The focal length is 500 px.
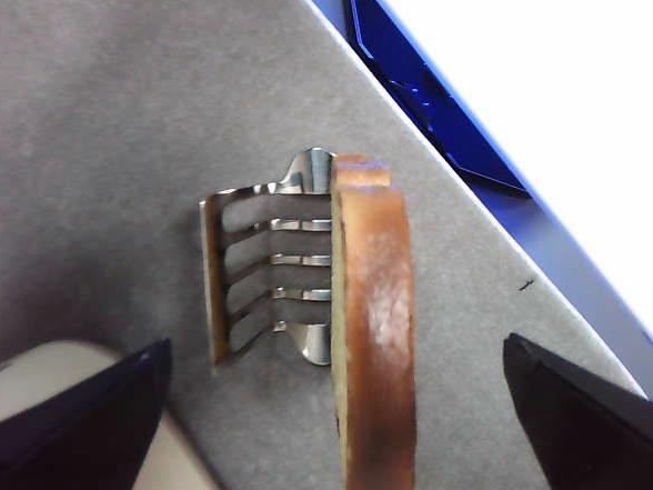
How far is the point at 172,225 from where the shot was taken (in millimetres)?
275

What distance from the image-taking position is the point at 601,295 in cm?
25.6

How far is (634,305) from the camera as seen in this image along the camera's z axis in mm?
256

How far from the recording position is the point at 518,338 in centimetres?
13.2

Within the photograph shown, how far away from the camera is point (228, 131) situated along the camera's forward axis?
0.261 m

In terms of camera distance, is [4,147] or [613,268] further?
[4,147]

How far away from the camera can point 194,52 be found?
25.5cm

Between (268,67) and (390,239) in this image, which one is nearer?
(390,239)

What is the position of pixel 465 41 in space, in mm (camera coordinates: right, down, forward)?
(66, -97, 241)

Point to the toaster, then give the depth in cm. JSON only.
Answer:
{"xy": [41, 372], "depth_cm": 24.3}

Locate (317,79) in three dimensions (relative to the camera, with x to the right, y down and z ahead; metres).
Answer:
(-0.005, -0.081, 0.250)

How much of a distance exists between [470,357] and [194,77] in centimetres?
20.4

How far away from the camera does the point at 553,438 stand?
110mm

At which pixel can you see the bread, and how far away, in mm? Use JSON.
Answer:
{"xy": [375, 317], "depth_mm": 118}

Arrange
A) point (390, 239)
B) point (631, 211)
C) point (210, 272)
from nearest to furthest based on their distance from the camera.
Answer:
point (390, 239)
point (210, 272)
point (631, 211)

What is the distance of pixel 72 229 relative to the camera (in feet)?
0.928

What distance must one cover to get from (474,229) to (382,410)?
156 mm

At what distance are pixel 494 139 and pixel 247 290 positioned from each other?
0.495ft

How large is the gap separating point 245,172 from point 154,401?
16.2 centimetres

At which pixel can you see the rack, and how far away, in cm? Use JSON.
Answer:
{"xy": [258, 261], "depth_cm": 27.2}
